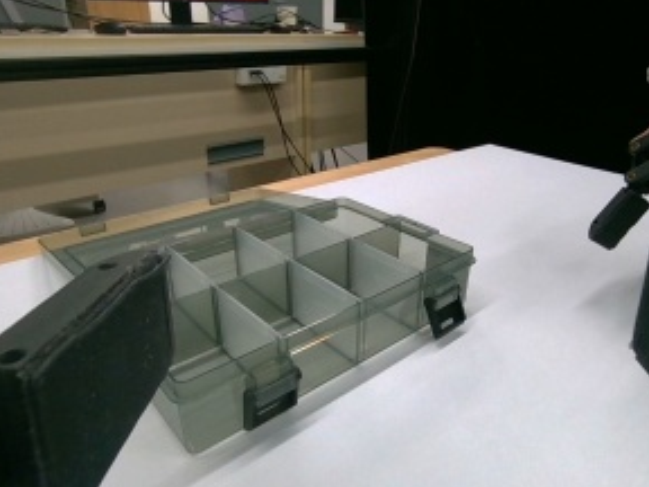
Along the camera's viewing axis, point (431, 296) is 0.28 metres out.
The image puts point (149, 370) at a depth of 0.08 metres.
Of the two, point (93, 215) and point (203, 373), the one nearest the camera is point (203, 373).
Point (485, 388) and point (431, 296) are 0.06 metres apart.
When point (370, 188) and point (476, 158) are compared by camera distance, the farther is point (476, 158).
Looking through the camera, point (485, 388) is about 0.25 metres away.
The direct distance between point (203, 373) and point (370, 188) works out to 0.38 metres.
